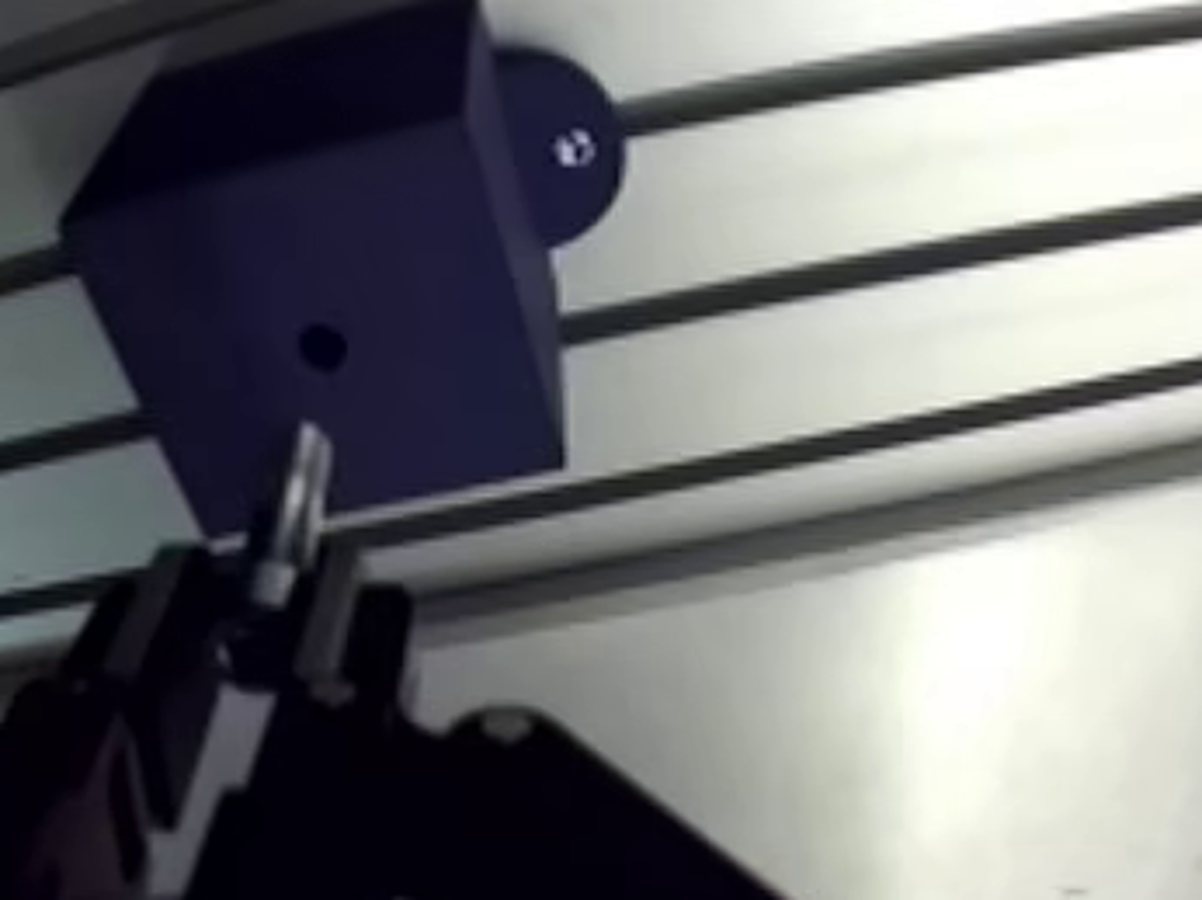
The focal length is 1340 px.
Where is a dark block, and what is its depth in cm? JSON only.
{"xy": [307, 255], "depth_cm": 22.5}
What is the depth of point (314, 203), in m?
0.219
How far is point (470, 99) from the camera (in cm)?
21.9
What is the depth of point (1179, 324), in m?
0.313
